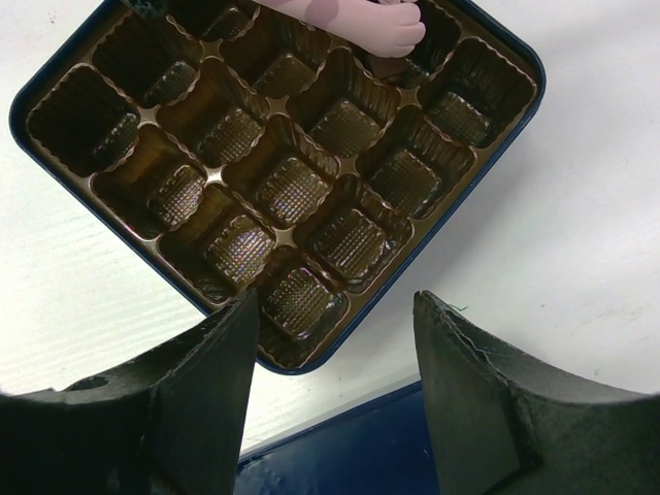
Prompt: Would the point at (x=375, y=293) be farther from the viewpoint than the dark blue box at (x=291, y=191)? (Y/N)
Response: N

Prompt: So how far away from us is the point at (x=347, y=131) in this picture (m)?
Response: Approximately 0.249 m

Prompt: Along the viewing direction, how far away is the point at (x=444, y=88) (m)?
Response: Approximately 0.235 m

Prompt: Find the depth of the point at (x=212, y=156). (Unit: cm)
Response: Approximately 25.2 cm

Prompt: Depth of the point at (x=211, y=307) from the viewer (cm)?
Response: Approximately 19.3 cm

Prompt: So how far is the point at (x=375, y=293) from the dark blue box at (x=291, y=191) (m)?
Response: Approximately 0.086 m

